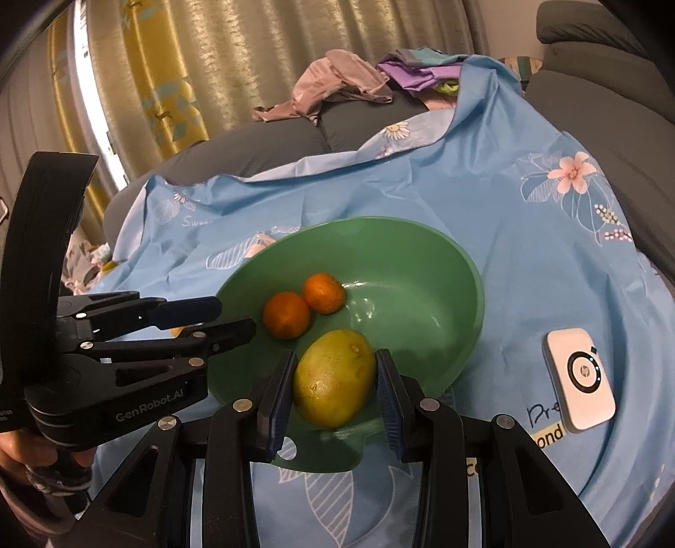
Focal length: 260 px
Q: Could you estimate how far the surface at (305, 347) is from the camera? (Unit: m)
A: 0.233
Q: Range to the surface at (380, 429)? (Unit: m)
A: 0.097
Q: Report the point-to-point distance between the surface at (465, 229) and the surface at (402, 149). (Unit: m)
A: 0.285
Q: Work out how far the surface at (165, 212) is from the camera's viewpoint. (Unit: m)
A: 0.559
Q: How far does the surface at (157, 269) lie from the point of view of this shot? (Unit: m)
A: 0.403
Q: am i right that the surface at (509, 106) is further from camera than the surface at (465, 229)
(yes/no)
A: yes
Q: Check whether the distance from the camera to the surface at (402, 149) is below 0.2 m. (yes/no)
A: no
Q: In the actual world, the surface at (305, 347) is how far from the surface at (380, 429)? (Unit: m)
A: 0.144
